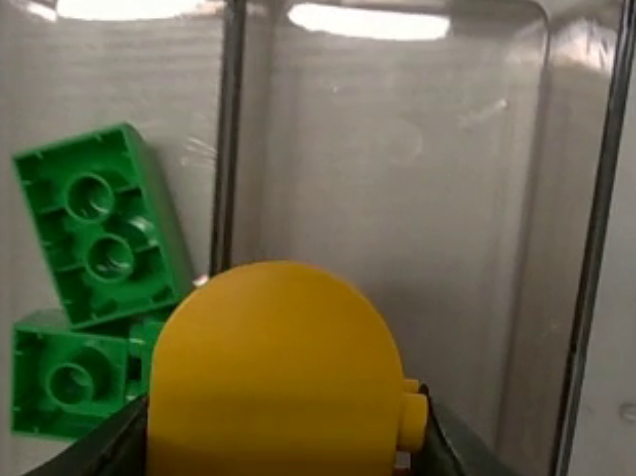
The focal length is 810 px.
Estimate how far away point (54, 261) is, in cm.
20.7
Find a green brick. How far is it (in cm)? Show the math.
Location: (97, 191)
Edge pixels: (77, 139), (135, 314)
Size in pixels = √((135 − 77)² + (314 − 139)²) = 184 px
Physical size ≈ 4.7 cm
Distance = focal length × physical size ÷ size in pixels = 810 × 4.7 ÷ 184 = 20.7 cm
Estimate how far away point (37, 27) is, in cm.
21.8
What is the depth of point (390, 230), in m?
0.229
